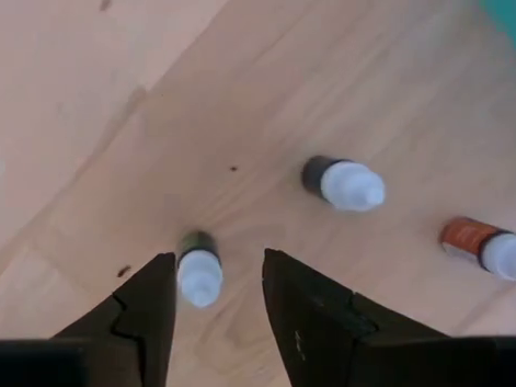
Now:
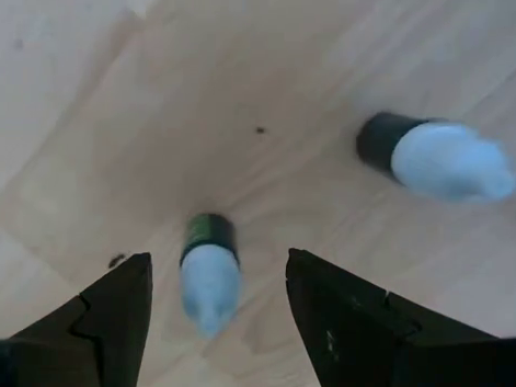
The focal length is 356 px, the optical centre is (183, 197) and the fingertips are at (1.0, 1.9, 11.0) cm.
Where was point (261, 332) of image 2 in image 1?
[239, 330]
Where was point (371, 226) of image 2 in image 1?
[317, 237]
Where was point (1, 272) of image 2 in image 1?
[27, 285]
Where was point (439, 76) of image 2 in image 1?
[351, 132]
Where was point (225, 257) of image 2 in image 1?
[211, 262]
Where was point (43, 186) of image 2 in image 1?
[67, 215]
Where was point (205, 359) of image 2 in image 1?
[195, 356]
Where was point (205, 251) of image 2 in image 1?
[196, 258]
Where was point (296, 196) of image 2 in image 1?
[261, 216]
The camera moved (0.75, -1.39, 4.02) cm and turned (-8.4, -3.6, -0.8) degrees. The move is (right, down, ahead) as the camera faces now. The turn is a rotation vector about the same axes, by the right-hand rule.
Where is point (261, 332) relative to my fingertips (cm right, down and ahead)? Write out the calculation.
Match in image 1: (239, 330)
Lens distortion: small
With the camera's turn undone = (239, 330) rotated by (8.4, 3.6, 0.8) degrees = (258, 275)
Parallax in y = 275 - 332 = -57 px
Pixels from centre = 275 - 197 = 78 px
Depth = (focal length * move down - pixels from centre * move ahead) / parallax = (356 * (-1.39) - 78 * 4.02) / (-57) = (-494.84 - 313.56) / (-57) = -808.4 / (-57) = 14.2 cm
Right of the camera = (x - centre x) * depth / focal length = (261 - 183) * 14.2 / 356 = 3.1 cm
Down from the camera = (y - centre y) * depth / focal length = (332 - 197) * 14.2 / 356 = 5.4 cm
From the fingertips = (right, down, depth) - fingertips = (3.1, 5.4, 14.2) - (1.0, 1.9, 11.0) = (2.1, 3.5, 3.2) cm
Between the fingers? no
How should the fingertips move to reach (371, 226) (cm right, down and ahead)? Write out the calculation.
Match in image 1: (317, 237)
Lens distortion: small
With the camera's turn undone = (317, 237) rotated by (8.4, 3.6, 0.8) degrees = (342, 187)
Parallax in y = 187 - 226 = -39 px
Pixels from centre = 187 - 197 = -10 px
Depth = (focal length * move down - pixels from centre * move ahead) / parallax = (356 * (-1.39) - (-10) * 4.02) / (-39) = (-494.84 - (-40.2)) / (-39) = -454.64 / (-39) = 11.7 cm
Right of the camera = (x - centre x) * depth / focal length = (371 - 183) * 11.7 / 356 = 6.2 cm
Down from the camera = (y - centre y) * depth / focal length = (226 - 197) * 11.7 / 356 = 1.0 cm
From the fingertips = (right, down, depth) - fingertips = (6.2, 1.0, 11.7) - (1.0, 1.9, 11.0) = (5.2, -0.9, 0.7) cm
Between the fingers? no
